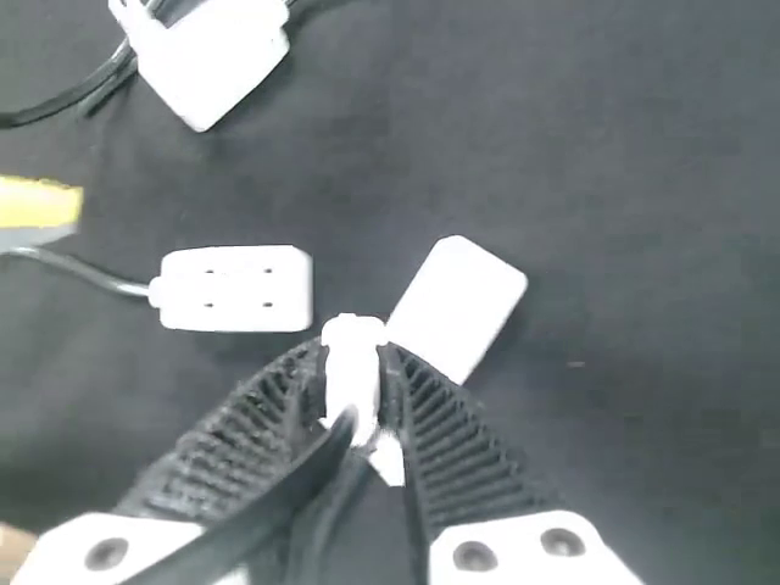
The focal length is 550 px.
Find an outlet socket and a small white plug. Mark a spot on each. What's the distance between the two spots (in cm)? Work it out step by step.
Outlet socket: pixel (233, 289), depth: about 19.1 cm
Small white plug: pixel (351, 372), depth: about 12.1 cm
Gap in the image plane: about 4.8 cm
Depth gap = 19.1 - 12.1 = 7.0 cm
Total distance = sqrt(gap in the image plane^2 + depth gap^2) = sqrt(4.8^2 + 7.0^2) = 8.5 cm
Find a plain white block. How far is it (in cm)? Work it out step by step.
Pixel: (457, 306)
Edge pixels: (413, 279), (497, 333)
Span in the image = sqrt((497 - 413)^2 + (333 - 279)^2) = 100 px
True span: about 3.3 cm
Depth = focal length * true span / span in the image = 550 * 3.3 / 100 = 18.1 cm
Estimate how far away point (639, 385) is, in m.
0.19
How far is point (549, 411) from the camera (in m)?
0.19
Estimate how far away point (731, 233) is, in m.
0.19
